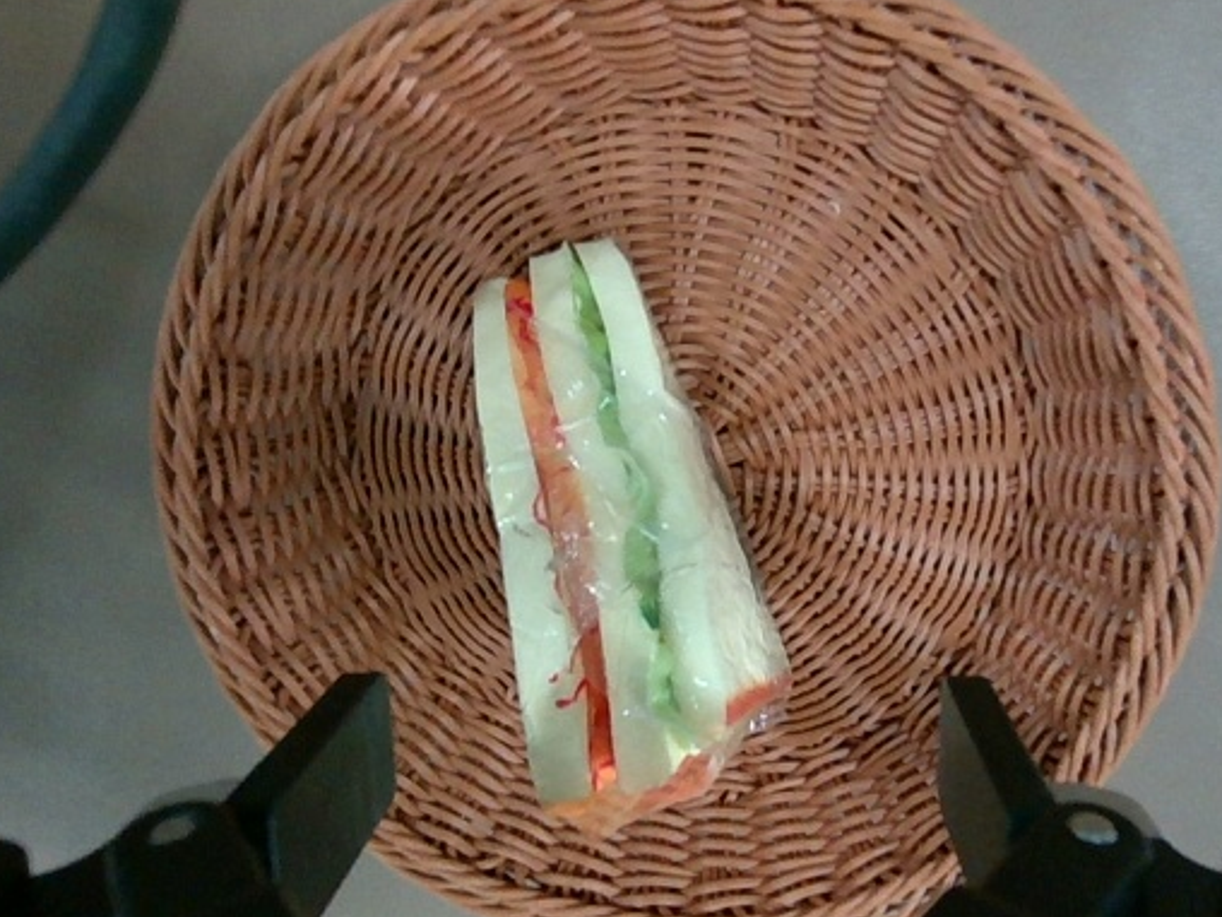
Between the sandwich and the basket, the one that comes first in depth is the sandwich.
The sandwich is approximately 5.6 cm in width.
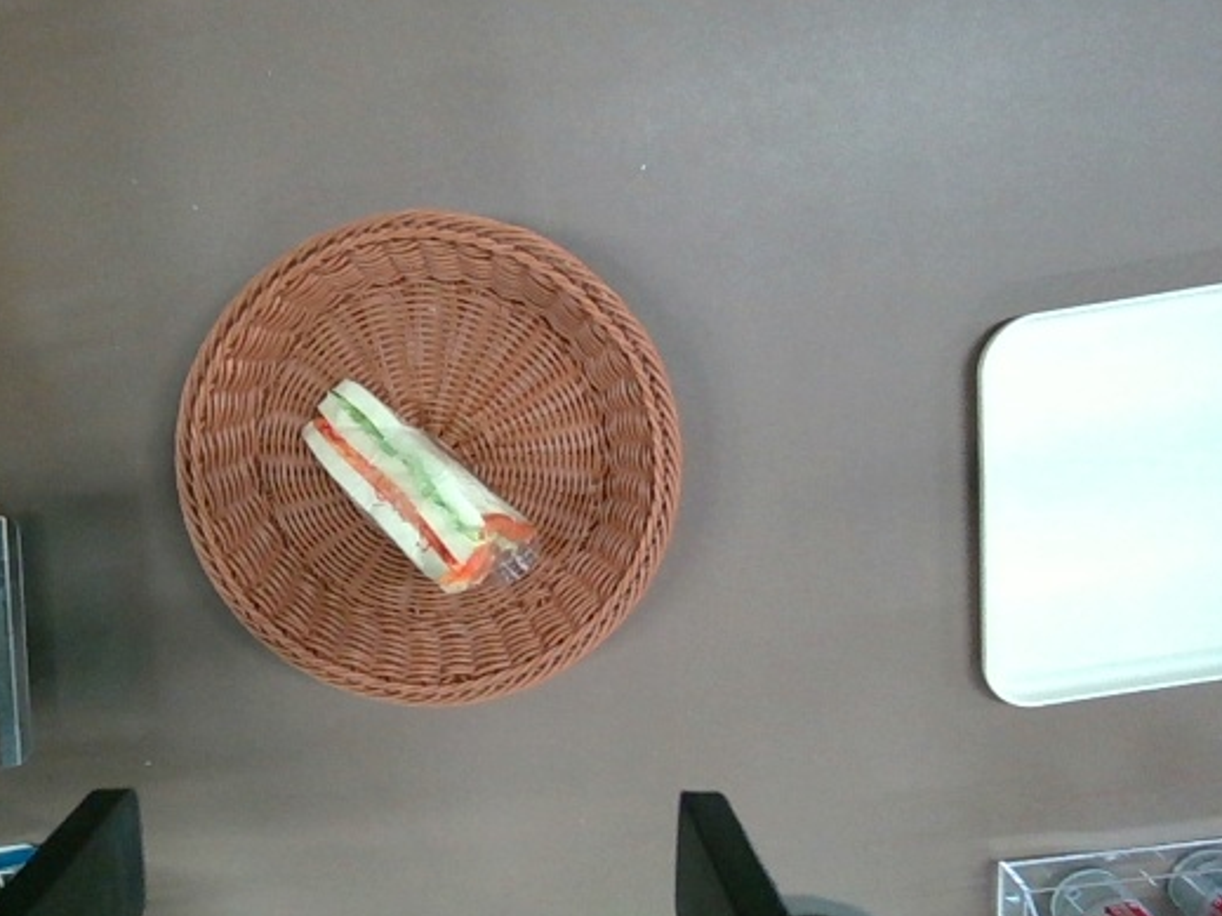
Between the sandwich and the tray, the one that comes first in depth is the sandwich.
The basket is approximately 29.3 cm in width.
